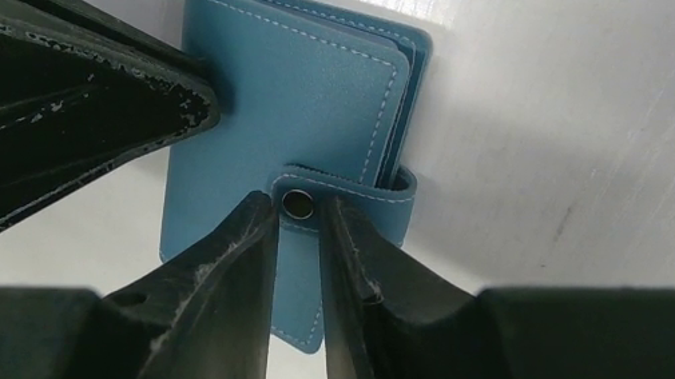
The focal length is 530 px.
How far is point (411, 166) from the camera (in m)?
0.159
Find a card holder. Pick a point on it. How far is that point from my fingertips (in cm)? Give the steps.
Where the fingertips would meet: pixel (295, 209), depth ≈ 14.9 cm
Card holder: pixel (317, 80), depth ≈ 14.3 cm
Forward = object depth - fingertip depth = 14.3 - 14.9 = -0.6 cm
Right of the fingertips ≈ 0.6 cm
Down from the fingertips ≈ -3.6 cm
Distance = sqrt(forward^2 + right^2 + down^2) = sqrt((-0.6)^2 + 0.6^2 + (-3.6)^2) = 3.7 cm
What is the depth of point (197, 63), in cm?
15.6
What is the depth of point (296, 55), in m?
0.144
